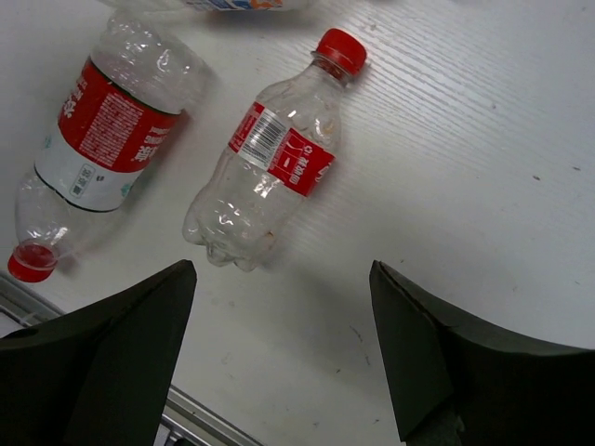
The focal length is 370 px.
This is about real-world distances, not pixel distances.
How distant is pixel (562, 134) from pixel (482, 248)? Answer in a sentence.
The vector from pixel (482, 248) to pixel (562, 134) has a length of 8.3 centimetres.
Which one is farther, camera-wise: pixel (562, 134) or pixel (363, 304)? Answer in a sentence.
Measured from the camera, the farther of pixel (562, 134) and pixel (363, 304) is pixel (363, 304).
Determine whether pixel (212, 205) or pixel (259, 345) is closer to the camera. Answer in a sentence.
Weighing pixel (212, 205) against pixel (259, 345) for camera distance, the nearer is pixel (212, 205).
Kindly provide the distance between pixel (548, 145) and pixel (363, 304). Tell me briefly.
Straight-line distance, pixel (548, 145) to pixel (363, 304): 15.7 centimetres.
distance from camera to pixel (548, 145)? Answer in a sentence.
Pixel (548, 145) sits 21.9 centimetres from the camera.
